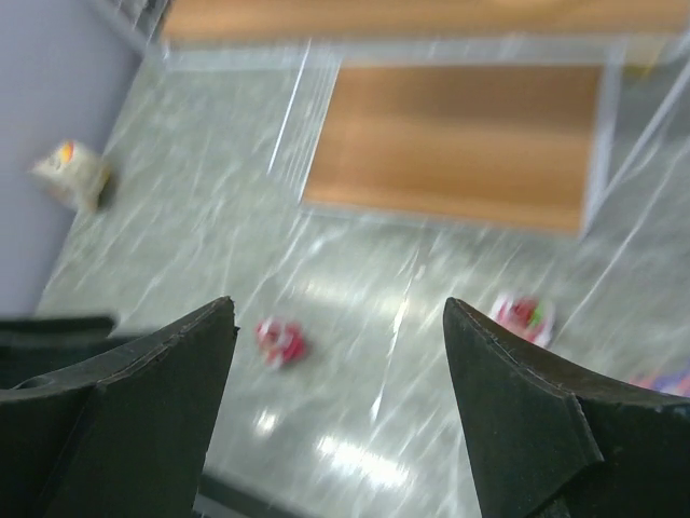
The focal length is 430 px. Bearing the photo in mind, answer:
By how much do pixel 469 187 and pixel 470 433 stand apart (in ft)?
1.143

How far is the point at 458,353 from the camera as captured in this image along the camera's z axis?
0.128 m

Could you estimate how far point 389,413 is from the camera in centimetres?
40.6

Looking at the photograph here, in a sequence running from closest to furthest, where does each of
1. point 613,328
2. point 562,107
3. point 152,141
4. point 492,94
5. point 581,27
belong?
point 581,27
point 613,328
point 562,107
point 492,94
point 152,141

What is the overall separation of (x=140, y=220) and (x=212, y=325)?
0.517m

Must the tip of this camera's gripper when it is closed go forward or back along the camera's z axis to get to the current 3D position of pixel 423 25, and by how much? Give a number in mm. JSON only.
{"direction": "forward", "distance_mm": 61}

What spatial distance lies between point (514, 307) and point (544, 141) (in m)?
0.185

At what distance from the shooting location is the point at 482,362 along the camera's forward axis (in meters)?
0.104

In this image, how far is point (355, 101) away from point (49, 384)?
48.0 centimetres

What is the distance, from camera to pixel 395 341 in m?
0.424

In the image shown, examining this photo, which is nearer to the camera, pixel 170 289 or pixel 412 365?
pixel 412 365

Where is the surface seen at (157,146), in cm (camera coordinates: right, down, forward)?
(-28.0, -15.8, 60.3)

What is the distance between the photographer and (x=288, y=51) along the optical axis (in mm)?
250

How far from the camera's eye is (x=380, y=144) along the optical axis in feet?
1.563

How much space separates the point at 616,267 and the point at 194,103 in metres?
0.566

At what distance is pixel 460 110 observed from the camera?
1.501ft

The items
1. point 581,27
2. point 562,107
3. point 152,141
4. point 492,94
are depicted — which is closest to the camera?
point 581,27

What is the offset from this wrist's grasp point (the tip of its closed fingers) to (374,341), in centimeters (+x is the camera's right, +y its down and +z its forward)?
(2.7, 6.7, 28.1)

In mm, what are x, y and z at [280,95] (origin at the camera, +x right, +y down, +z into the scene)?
(-96, -213, 559)

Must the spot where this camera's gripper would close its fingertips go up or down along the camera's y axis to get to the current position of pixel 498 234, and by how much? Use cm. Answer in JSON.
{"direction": "up", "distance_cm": 4.1}

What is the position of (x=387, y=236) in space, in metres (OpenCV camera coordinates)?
(0.037, -0.022, 0.458)

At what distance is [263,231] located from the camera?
0.508 metres

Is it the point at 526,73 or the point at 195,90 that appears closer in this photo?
the point at 526,73

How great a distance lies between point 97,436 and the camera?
71 mm

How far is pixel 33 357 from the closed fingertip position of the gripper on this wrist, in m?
0.179

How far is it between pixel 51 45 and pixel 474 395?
721 mm

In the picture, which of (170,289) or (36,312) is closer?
(170,289)
